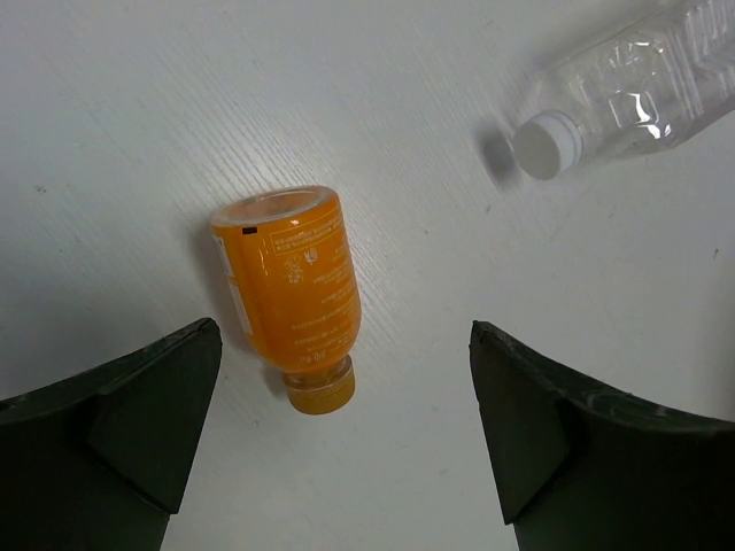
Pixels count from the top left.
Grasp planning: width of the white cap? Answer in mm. 40
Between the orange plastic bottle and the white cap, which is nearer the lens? orange plastic bottle
